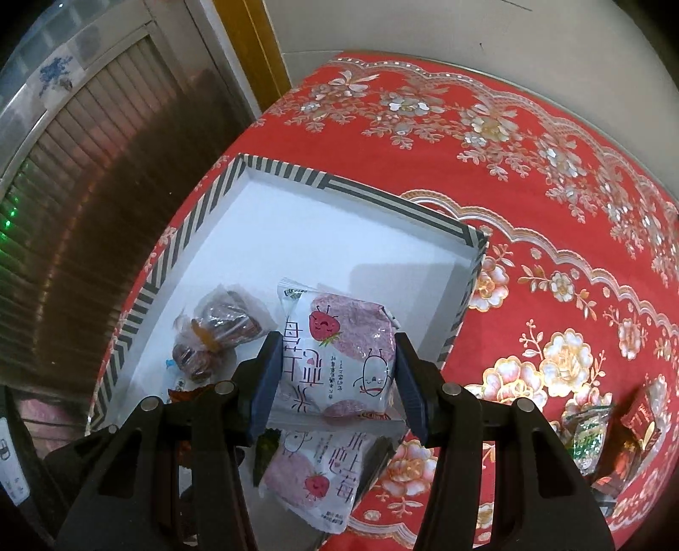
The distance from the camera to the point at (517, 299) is 0.166 m.
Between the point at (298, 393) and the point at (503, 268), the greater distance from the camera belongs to the point at (503, 268).
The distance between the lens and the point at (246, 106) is 0.471 m.
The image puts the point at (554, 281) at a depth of 0.164 m.
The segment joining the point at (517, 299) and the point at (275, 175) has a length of 0.227 m.
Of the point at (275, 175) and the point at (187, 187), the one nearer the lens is the point at (275, 175).
